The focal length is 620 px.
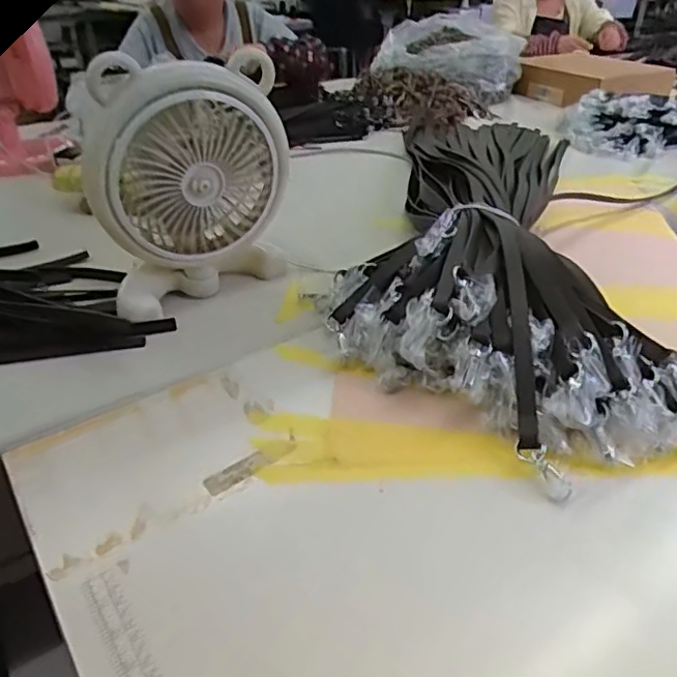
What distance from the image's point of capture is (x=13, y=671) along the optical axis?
620 mm

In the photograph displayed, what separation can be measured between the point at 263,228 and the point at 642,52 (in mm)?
2184

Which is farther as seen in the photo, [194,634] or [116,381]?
[116,381]

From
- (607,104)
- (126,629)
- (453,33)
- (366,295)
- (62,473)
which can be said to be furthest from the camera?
(453,33)

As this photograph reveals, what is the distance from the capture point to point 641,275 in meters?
0.745

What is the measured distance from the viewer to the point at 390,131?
4.792 feet

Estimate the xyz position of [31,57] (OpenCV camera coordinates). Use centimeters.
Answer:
(-67.3, -61.6, 135.0)

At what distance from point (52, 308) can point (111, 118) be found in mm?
205

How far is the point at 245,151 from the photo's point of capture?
0.724m

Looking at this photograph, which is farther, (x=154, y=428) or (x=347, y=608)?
(x=154, y=428)

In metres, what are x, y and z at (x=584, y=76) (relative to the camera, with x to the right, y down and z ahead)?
(0.656, -0.700, 1.643)

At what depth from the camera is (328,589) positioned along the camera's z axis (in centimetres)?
43.2

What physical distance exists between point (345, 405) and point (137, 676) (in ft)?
0.904

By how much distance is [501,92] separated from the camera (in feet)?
5.522

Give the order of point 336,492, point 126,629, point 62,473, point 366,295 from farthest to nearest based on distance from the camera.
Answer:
1. point 366,295
2. point 62,473
3. point 336,492
4. point 126,629

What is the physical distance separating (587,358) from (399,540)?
8.62 inches

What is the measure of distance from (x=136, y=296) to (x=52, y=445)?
253mm

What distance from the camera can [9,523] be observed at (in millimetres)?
564

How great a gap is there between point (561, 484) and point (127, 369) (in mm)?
458

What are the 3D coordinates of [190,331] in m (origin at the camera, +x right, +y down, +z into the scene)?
(-0.171, -0.008, 0.714)

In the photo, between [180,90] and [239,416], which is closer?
[239,416]

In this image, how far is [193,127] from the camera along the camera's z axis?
26.37 inches

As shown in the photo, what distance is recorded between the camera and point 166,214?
29.74 inches
